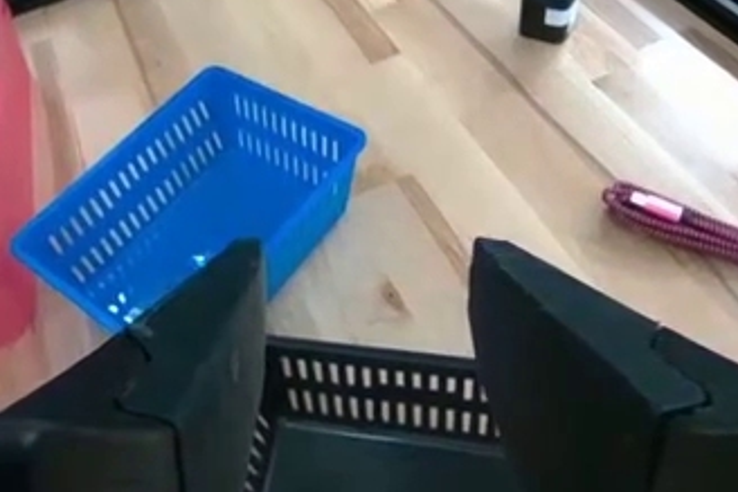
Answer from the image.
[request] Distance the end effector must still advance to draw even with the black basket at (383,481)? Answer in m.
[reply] 0.143 meters
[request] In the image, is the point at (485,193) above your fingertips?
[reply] Yes
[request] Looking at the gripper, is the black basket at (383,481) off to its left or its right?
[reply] Right
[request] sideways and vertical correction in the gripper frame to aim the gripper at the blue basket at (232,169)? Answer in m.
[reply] Left 0.059 meters; down 0.110 meters
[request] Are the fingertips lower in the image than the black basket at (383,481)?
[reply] No
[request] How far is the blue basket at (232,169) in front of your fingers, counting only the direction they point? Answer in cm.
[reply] 31.2 centimeters
